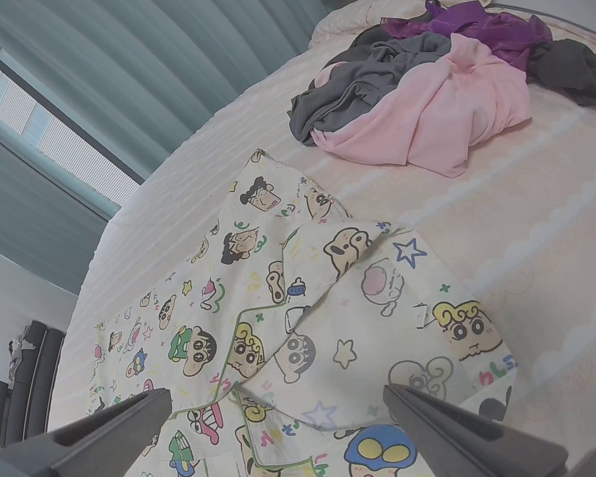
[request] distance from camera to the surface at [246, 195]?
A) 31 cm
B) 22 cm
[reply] A
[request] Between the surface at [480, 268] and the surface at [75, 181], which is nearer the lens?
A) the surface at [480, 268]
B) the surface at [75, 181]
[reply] A
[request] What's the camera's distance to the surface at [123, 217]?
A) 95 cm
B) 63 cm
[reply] A
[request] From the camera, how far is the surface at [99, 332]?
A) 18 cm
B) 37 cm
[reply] B
